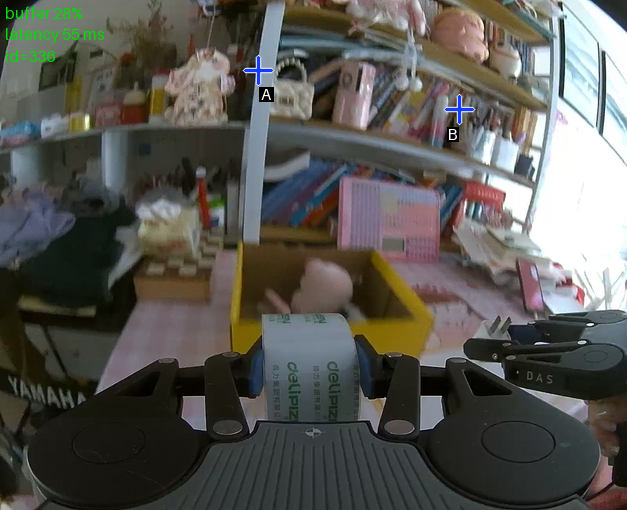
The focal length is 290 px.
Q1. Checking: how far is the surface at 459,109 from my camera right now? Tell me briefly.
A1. 694 millimeters or so.

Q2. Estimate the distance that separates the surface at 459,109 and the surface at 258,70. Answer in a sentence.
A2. My estimate is 578 millimeters.

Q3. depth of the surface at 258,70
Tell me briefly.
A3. Maybe 514 millimeters.

